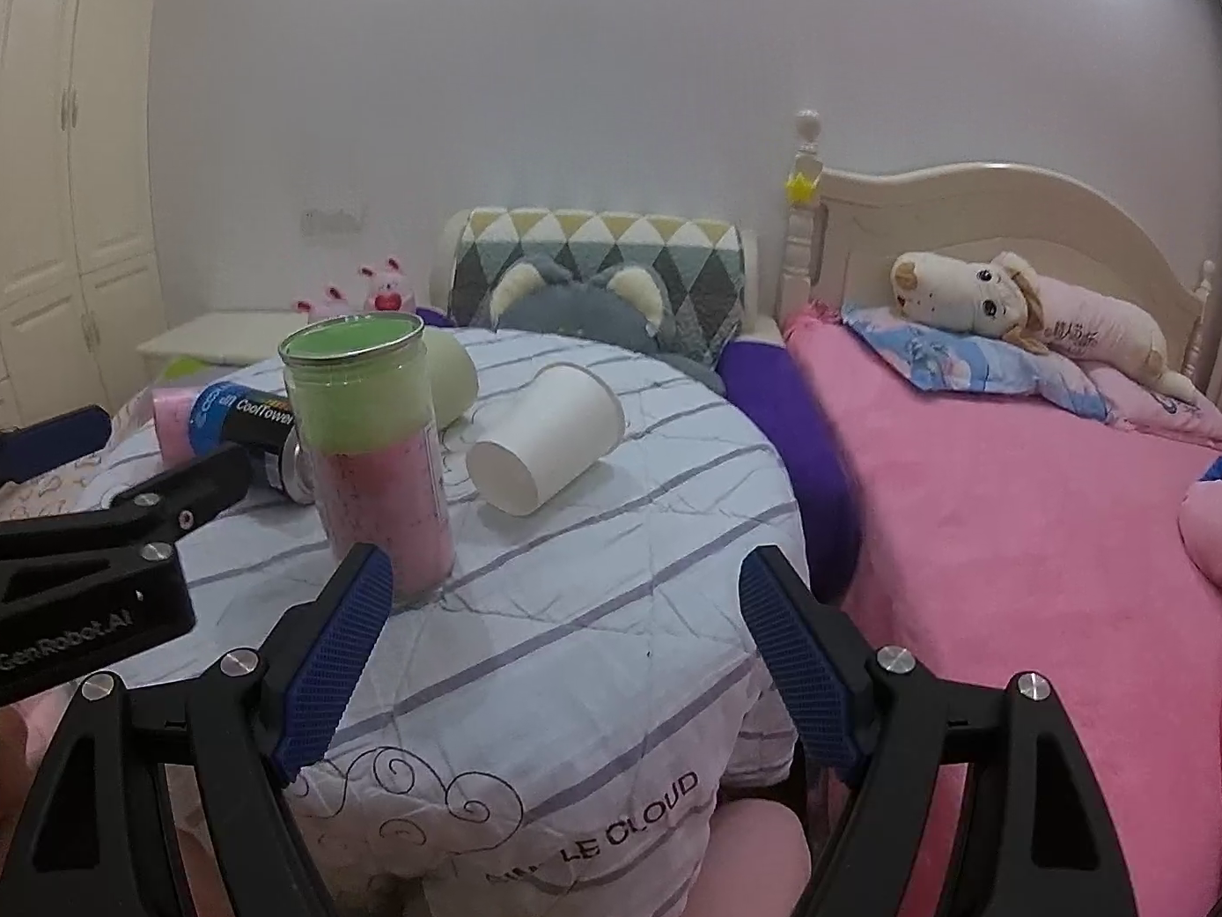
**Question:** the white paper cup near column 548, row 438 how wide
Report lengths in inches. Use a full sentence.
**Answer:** The width across the white paper cup near column 548, row 438 works out to 2.4 inches.

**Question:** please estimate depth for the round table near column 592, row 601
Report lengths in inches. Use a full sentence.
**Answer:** The scene depth at the round table near column 592, row 601 is 10.0 inches.

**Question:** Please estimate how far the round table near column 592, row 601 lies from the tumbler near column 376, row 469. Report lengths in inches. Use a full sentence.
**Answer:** Between the round table near column 592, row 601 and the tumbler near column 376, row 469, the distance is 4.7 inches.

